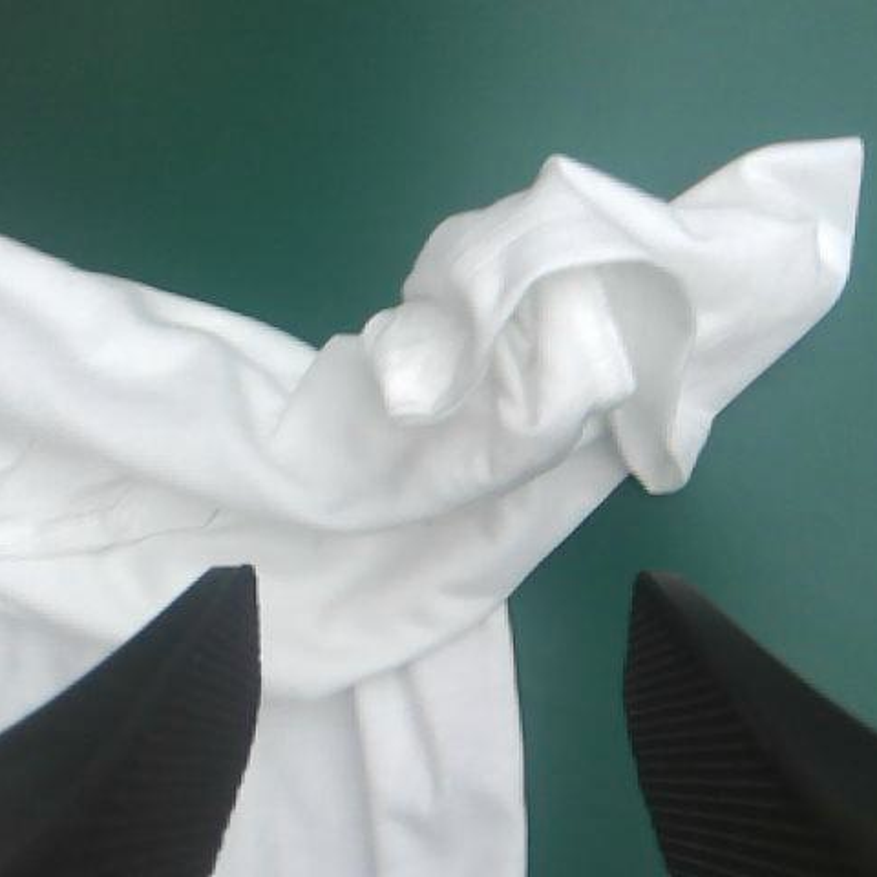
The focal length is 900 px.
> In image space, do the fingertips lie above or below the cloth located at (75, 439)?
below
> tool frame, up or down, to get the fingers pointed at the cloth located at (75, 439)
down
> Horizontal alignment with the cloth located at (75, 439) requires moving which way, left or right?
left
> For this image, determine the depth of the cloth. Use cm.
28.3 cm
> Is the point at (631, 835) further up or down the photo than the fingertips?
down
